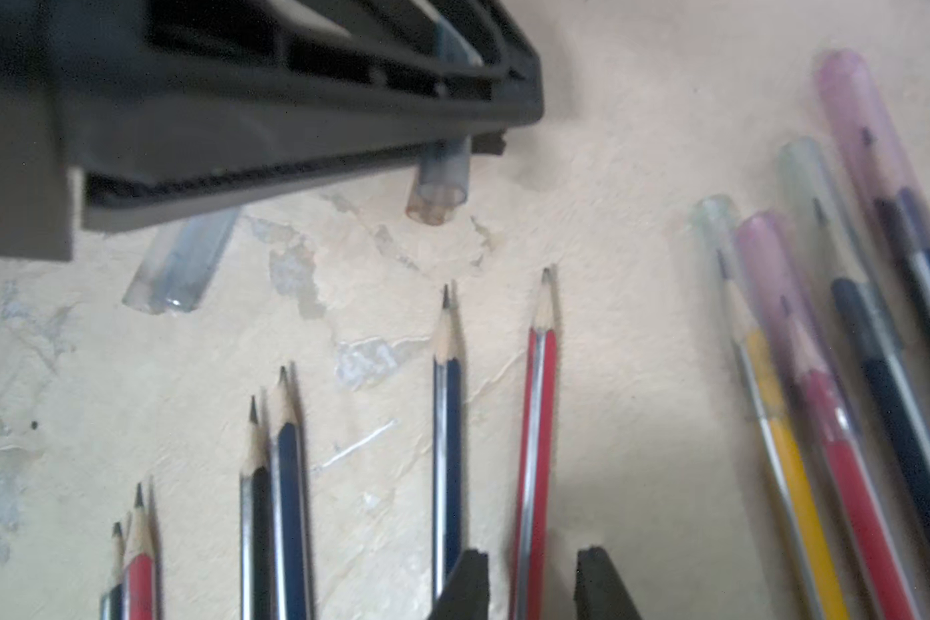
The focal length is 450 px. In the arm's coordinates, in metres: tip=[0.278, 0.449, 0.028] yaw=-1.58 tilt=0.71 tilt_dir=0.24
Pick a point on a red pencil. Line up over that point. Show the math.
Red pencil: at (542, 352)
Spot straight below the gripper: (543, 570)
Offset right in the picture ≈ 0.000 m
Offset up in the picture ≈ 0.047 m
Picture right, in the arm's axes = (cos(yaw), sin(yaw)) = (cos(-1.58), sin(-1.58)) = (-0.009, -1.000)
Picture up, in the arm's axes = (-sin(yaw), cos(yaw)) = (1.000, -0.009)
Move = offset right · picture right + offset up · picture up = 0.000 · (-0.009, -1.000) + 0.047 · (1.000, -0.009) = (0.047, 0.000) m
New position = tip + move = (0.278, 0.449) + (0.047, 0.000) = (0.325, 0.449) m
Distance to move = √(0.047² + 0.000²) = 0.047 m
Lined up already (within 0.02 m)? 0.047 ≥ 0.02, so no
